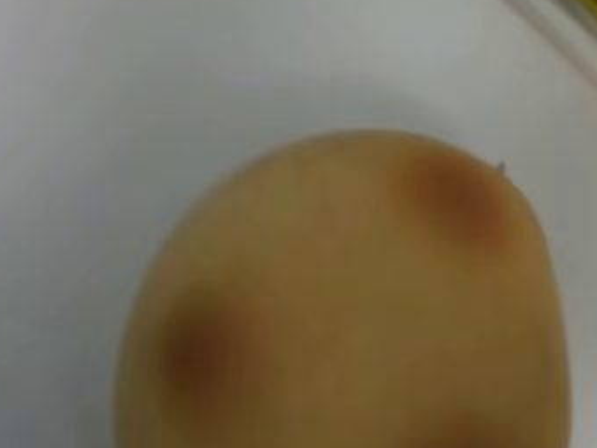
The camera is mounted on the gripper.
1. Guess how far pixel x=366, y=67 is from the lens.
around 0.168 m
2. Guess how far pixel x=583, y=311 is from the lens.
around 0.161 m
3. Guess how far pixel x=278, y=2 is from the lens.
around 0.170 m
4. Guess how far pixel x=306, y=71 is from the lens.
around 0.168 m
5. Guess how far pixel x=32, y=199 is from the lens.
around 0.158 m
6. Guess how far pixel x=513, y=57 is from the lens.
around 0.169 m
